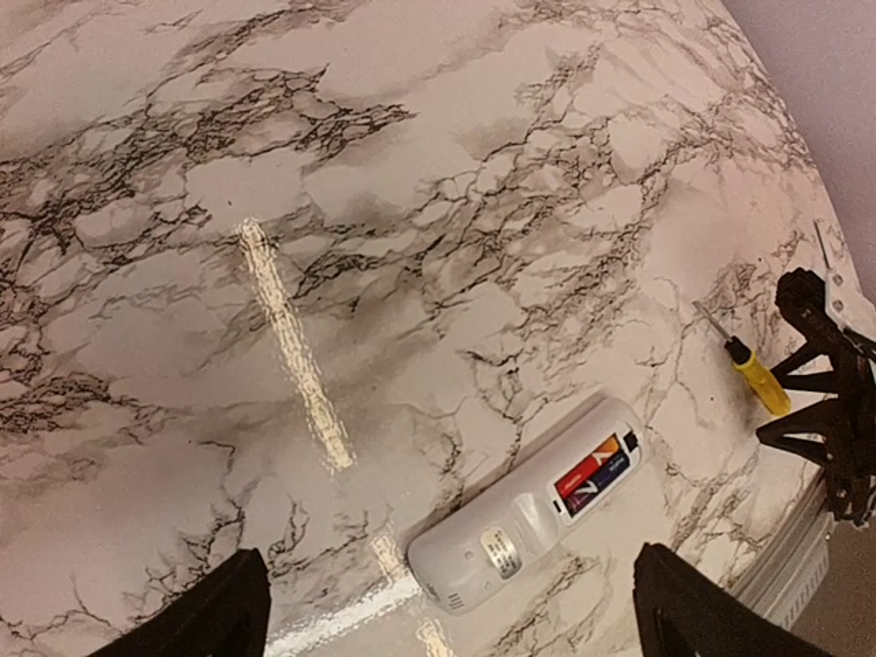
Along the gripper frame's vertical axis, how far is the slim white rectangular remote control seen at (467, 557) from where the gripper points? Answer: Shift 76 mm down.
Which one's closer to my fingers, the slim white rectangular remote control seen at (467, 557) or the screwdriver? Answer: The slim white rectangular remote control is nearest.
